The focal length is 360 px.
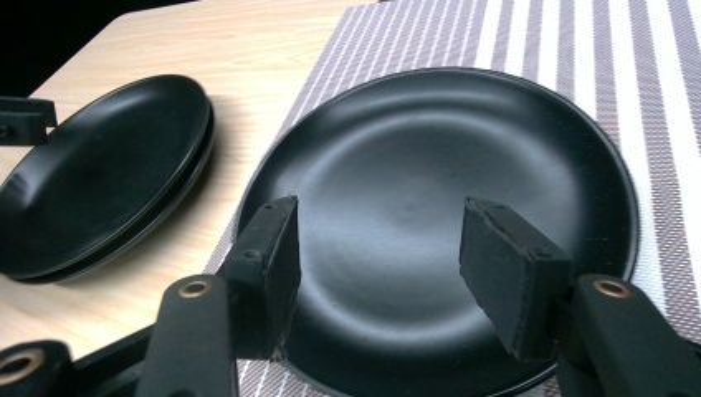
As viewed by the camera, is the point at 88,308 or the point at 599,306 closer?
the point at 599,306

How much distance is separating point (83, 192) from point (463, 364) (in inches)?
13.45

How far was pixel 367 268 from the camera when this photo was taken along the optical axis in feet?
0.673

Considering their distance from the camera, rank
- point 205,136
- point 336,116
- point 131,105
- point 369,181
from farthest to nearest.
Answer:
point 131,105, point 205,136, point 336,116, point 369,181

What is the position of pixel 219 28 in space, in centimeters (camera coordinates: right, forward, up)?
(-17.2, 47.1, 22.3)

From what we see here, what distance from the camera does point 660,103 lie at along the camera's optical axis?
0.696ft

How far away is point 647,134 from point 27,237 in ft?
1.472

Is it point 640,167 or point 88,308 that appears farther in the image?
point 88,308

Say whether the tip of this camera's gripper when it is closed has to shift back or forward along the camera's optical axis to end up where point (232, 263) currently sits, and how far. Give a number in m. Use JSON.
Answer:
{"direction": "back", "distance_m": 0.042}

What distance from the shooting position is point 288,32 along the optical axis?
0.407 m

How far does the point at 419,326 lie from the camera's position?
0.581ft

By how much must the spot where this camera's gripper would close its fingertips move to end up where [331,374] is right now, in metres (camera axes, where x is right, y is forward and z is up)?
(-0.017, 0.048, -0.072)

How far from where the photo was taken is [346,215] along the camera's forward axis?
0.762ft

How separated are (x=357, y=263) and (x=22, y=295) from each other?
0.940ft

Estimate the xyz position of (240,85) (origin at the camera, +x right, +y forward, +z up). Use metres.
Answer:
(-0.113, 0.372, 0.117)

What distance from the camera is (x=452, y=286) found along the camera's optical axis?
187 mm

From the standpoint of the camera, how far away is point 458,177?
0.219 meters

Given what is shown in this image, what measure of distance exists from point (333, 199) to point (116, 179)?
21.1 cm

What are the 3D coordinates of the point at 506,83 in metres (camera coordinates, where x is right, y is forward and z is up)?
(0.097, 0.222, 0.071)

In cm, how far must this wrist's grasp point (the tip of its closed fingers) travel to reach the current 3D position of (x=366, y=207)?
12.0

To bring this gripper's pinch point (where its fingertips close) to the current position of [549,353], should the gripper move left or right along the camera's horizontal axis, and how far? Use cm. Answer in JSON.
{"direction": "right", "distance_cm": 3.4}

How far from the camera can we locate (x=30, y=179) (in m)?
0.334

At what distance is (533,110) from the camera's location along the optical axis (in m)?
0.211

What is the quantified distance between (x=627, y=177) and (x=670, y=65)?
0.402 ft

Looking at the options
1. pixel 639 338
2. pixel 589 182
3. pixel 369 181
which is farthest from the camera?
pixel 369 181

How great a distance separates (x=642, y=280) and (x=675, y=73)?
0.474 feet

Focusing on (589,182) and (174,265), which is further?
(174,265)
